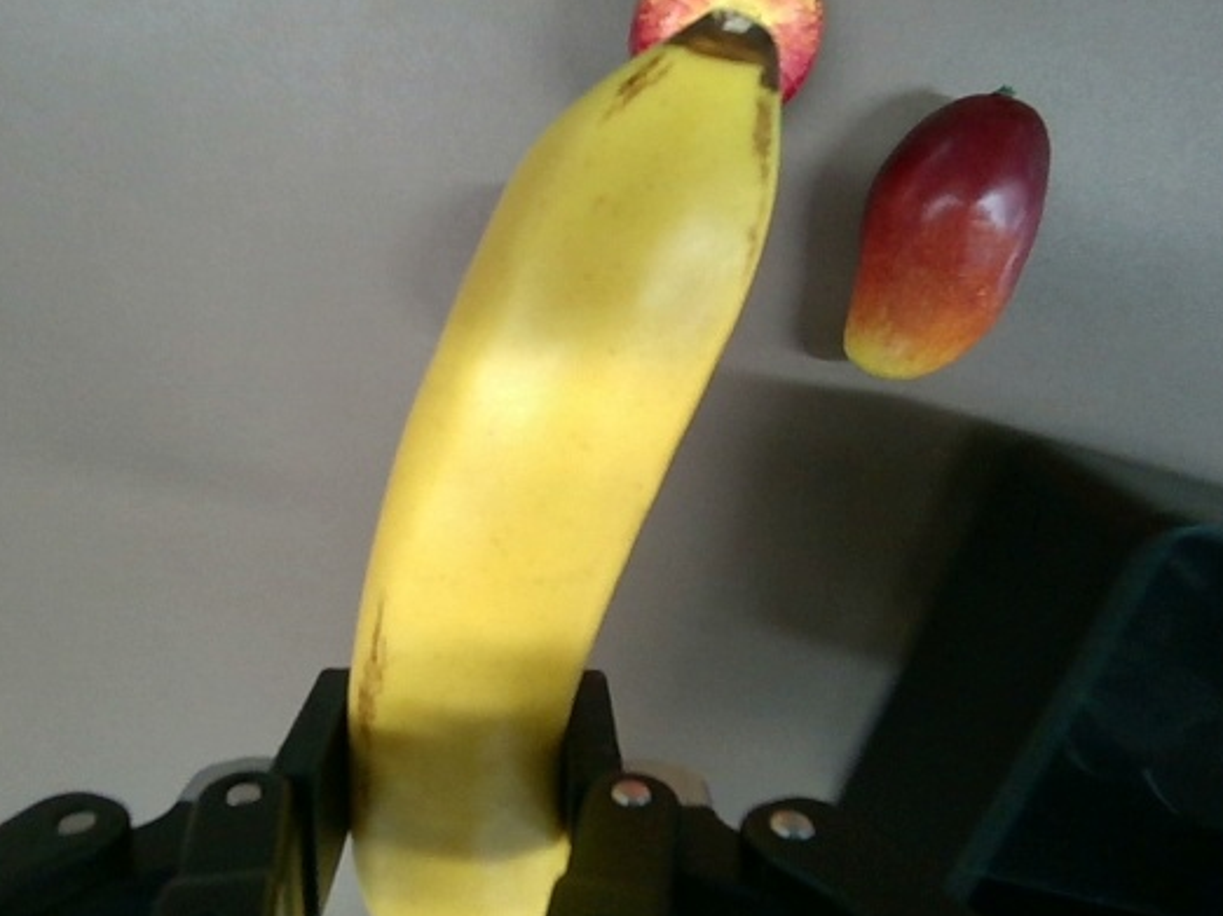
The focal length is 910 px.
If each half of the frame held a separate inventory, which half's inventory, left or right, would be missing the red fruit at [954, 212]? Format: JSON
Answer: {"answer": "left"}
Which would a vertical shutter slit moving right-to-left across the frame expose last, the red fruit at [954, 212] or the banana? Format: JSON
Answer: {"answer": "the banana"}
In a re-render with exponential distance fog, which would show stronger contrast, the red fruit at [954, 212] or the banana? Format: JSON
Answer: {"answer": "the banana"}
